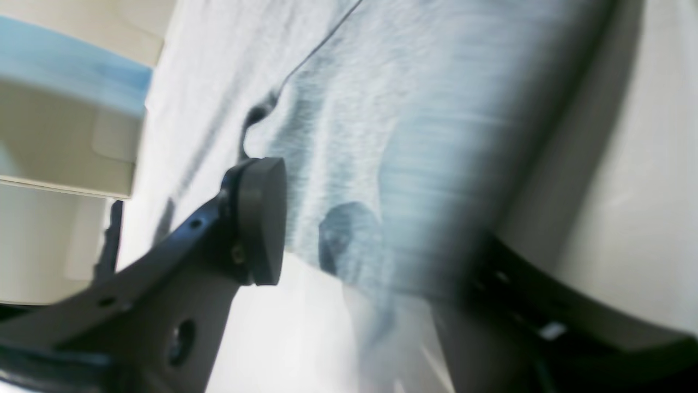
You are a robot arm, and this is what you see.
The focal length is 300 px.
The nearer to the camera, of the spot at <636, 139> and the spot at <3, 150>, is the spot at <636, 139>.
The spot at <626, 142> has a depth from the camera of 7.3cm.
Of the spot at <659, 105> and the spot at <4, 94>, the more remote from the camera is the spot at <4, 94>.
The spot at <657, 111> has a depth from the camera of 6.9cm.
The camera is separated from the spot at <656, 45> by 7.1cm.
